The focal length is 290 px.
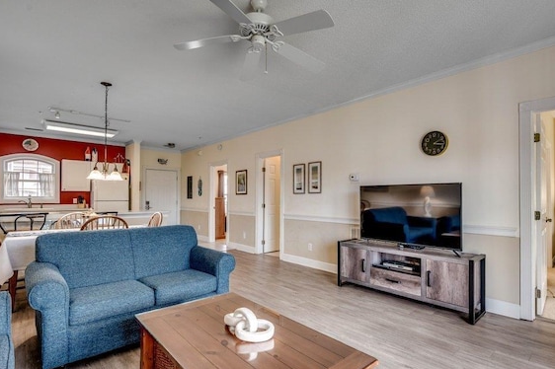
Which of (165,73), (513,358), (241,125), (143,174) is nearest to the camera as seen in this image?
(513,358)

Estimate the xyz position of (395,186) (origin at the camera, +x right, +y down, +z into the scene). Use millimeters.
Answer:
(1446, 33, 3506)

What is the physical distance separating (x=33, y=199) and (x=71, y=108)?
328cm

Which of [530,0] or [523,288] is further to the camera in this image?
[523,288]

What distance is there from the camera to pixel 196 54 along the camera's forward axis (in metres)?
3.12

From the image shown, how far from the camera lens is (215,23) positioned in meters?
2.54

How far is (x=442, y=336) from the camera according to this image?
2.42 meters

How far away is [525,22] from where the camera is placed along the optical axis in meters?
2.41

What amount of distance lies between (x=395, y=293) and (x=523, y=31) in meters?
2.84

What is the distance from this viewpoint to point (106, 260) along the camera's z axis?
2.62 metres

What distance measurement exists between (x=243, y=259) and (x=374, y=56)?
4.08 meters

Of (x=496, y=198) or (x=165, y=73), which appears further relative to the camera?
(x=165, y=73)

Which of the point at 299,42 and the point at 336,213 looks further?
the point at 336,213

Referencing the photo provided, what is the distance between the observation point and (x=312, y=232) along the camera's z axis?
497 cm

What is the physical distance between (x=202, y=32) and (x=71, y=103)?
3.27 metres

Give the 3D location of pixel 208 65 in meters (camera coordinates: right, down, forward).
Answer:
(-0.76, -1.33, 3.37)

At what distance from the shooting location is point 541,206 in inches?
117

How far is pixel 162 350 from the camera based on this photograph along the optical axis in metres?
1.60

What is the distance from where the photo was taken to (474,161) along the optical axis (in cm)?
312

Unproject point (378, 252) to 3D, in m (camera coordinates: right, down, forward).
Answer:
(1.25, 0.83, 3.51)

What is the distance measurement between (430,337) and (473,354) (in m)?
0.34

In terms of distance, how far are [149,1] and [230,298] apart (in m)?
2.30

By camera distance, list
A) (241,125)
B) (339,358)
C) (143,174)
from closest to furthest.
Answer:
1. (339,358)
2. (241,125)
3. (143,174)
